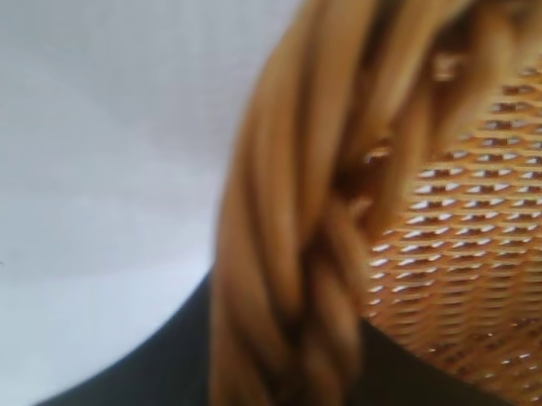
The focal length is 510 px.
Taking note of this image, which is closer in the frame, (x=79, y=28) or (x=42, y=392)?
(x=79, y=28)

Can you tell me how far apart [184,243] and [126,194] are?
0.108ft

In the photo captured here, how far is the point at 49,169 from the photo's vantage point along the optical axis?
0.184 m

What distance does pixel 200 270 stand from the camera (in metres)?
0.222

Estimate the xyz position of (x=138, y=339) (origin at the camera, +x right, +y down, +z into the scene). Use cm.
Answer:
(-5.6, 5.8, 22.2)

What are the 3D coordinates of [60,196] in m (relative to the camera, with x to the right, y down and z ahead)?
(-0.077, -0.003, 0.189)

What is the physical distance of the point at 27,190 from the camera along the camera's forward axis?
184mm

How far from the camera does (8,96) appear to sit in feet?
0.564

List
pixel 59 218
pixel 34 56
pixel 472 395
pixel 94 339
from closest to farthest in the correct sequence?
1. pixel 472 395
2. pixel 34 56
3. pixel 59 218
4. pixel 94 339

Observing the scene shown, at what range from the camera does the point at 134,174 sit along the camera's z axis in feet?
0.646

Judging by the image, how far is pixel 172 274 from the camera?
218mm

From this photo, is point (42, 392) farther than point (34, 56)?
Yes

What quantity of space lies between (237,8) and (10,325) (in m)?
0.147

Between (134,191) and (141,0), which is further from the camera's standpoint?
(134,191)

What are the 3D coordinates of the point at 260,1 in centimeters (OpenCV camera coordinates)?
(-0.4, -7.7, 19.3)

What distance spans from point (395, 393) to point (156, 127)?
0.502ft

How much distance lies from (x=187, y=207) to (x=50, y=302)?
63 mm

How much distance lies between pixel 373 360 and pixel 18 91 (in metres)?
0.153

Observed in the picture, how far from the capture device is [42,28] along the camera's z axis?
0.554 ft

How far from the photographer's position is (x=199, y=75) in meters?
0.194

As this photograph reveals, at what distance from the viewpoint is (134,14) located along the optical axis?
178 mm

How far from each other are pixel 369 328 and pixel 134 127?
5.31 inches

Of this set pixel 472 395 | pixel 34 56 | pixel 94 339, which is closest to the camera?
pixel 472 395
